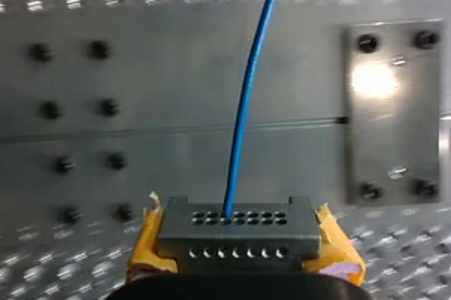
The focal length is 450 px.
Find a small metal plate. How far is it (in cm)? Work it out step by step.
Pixel: (393, 70)
Edge pixels: (394, 23), (394, 203)
Size in the image = 203 - 23 = 180 px
Real size ≈ 9.8 cm
Distance = focal length × real size / size in the image = 450 × 9.8 / 180 = 24.5 cm
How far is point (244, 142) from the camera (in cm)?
24.8
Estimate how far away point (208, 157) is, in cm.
25.0
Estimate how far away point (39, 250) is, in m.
0.260
